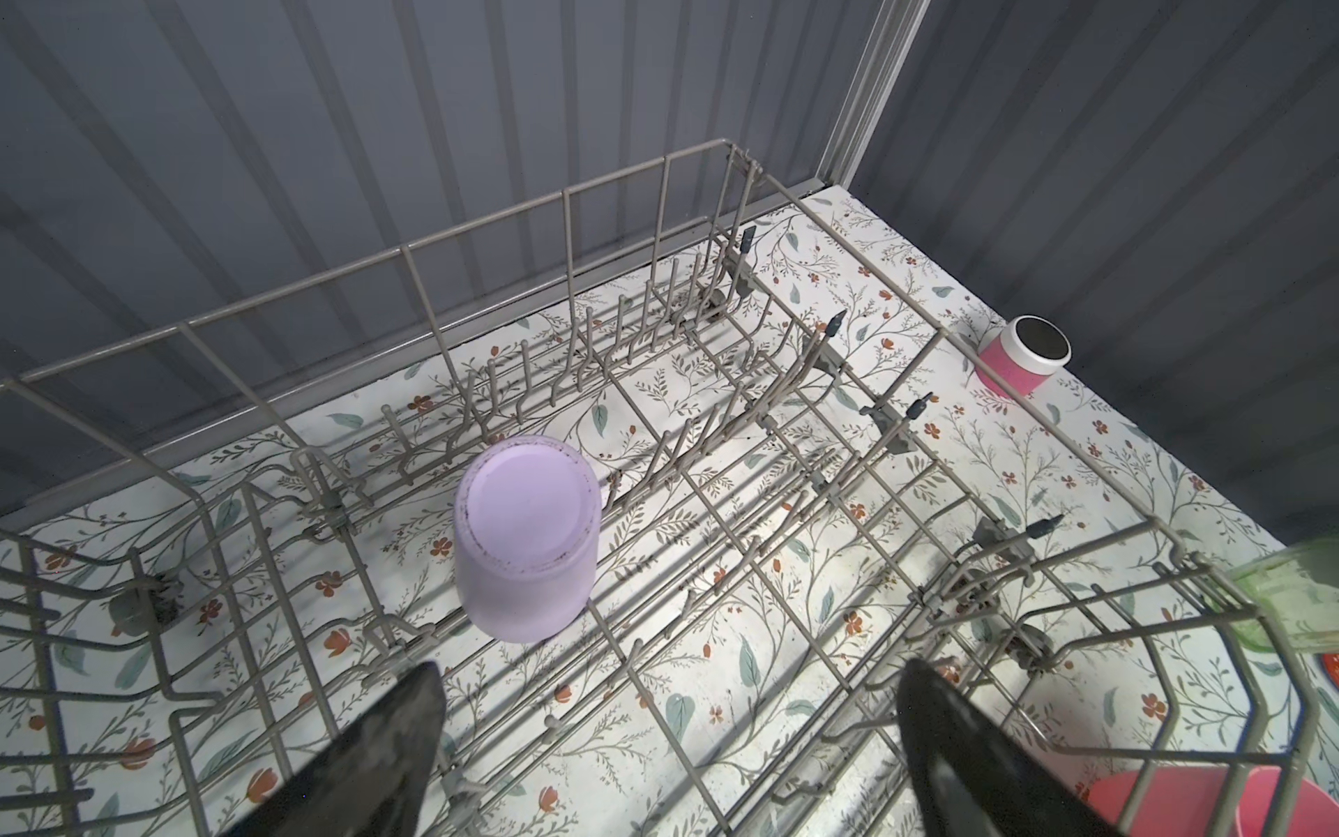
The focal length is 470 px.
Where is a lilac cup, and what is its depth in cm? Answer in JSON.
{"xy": [527, 495], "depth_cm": 19.8}
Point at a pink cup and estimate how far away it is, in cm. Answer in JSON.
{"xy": [1025, 353], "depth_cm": 46.1}
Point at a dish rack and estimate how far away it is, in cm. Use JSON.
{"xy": [746, 469], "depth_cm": 42.1}
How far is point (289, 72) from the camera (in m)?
0.28
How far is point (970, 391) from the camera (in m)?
0.50
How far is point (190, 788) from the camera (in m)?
0.24
